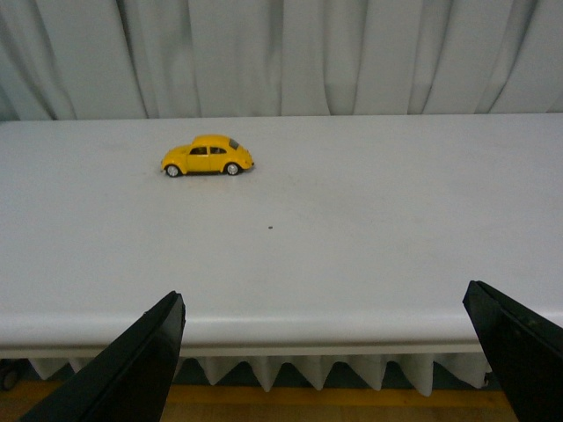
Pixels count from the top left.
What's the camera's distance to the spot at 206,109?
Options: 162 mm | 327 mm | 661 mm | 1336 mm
661 mm

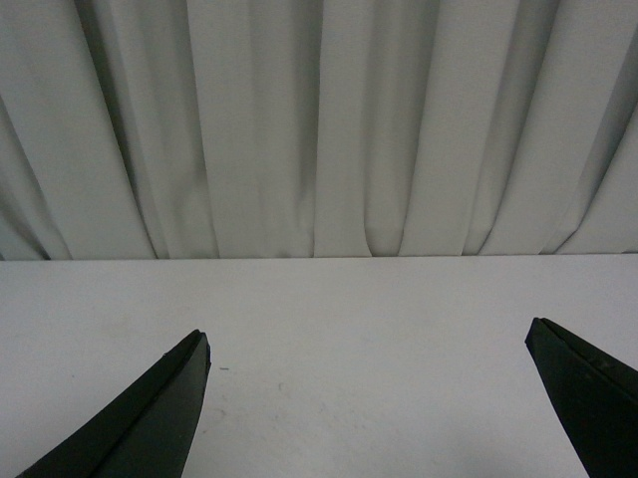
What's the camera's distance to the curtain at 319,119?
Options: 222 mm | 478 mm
478 mm

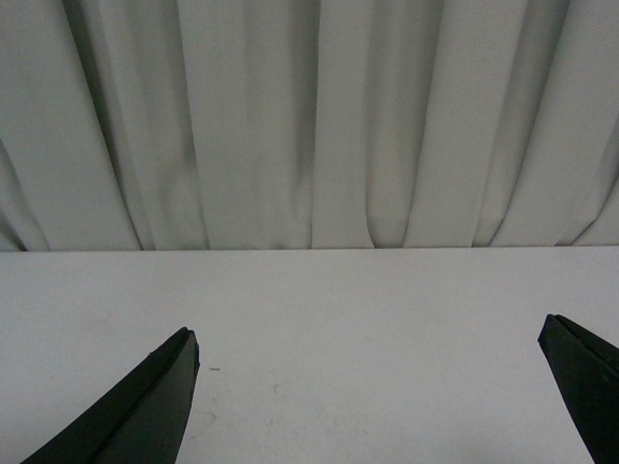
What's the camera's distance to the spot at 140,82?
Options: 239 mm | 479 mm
479 mm

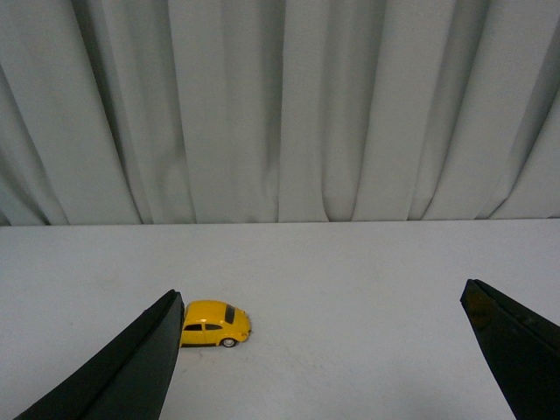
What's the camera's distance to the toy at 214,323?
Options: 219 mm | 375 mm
375 mm

